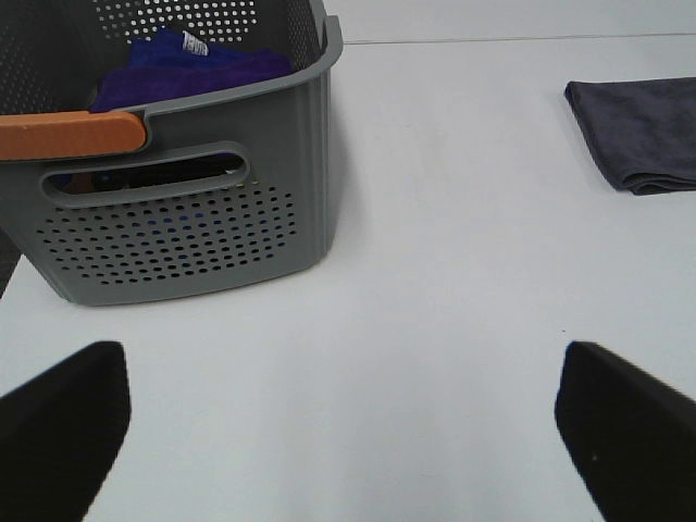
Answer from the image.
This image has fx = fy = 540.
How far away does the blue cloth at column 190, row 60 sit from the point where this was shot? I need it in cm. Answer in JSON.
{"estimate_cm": 53.0}
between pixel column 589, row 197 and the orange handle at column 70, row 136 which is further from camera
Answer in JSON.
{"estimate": "pixel column 589, row 197"}
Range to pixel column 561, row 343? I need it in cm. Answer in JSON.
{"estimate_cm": 38.4}
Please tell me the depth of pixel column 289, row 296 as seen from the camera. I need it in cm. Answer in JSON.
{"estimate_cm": 42.5}
